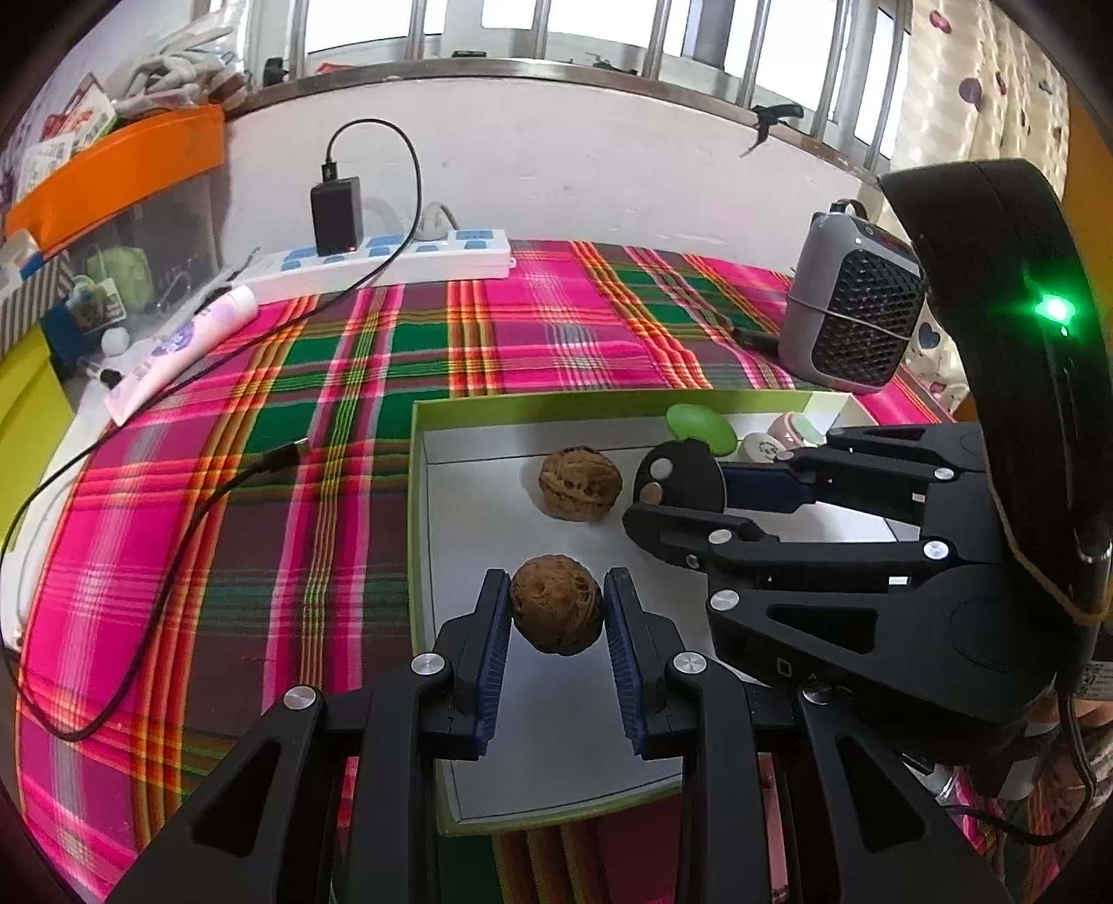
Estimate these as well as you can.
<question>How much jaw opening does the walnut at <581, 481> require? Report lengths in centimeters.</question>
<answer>Close to 3.2 cm.</answer>
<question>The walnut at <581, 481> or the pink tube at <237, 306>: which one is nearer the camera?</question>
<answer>The walnut is nearer the lens.</answer>
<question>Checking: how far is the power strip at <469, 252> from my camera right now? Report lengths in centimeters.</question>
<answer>Depth: 31.3 cm.</answer>
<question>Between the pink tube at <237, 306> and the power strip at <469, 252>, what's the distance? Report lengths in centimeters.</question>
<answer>About 19.4 cm apart.</answer>
